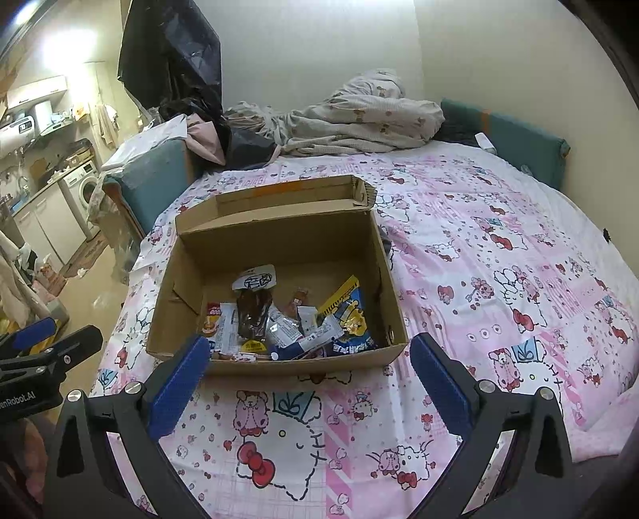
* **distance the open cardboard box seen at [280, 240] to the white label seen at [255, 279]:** 8 cm
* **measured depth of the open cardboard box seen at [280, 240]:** 35 cm
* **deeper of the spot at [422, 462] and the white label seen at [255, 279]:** the white label seen at [255, 279]
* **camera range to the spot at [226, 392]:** 28 cm
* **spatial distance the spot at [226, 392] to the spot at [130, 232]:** 57 cm
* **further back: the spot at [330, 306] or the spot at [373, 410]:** the spot at [330, 306]
